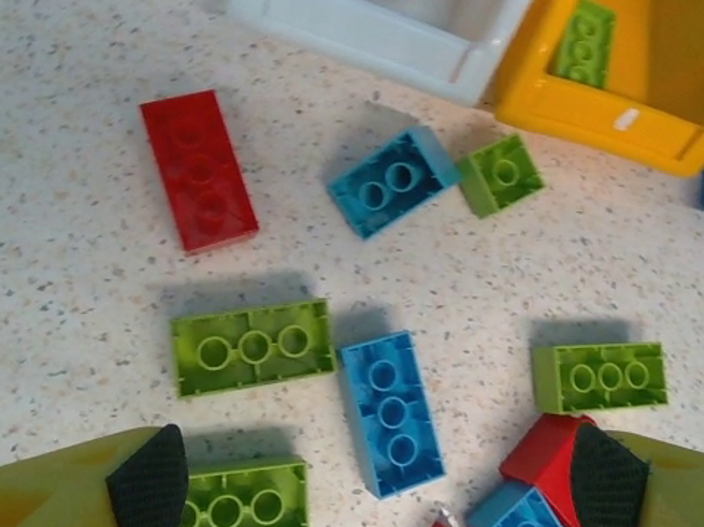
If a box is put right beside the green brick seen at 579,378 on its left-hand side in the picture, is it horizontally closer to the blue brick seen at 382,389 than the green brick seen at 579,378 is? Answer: yes
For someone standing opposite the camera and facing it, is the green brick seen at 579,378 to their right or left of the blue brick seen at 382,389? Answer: left
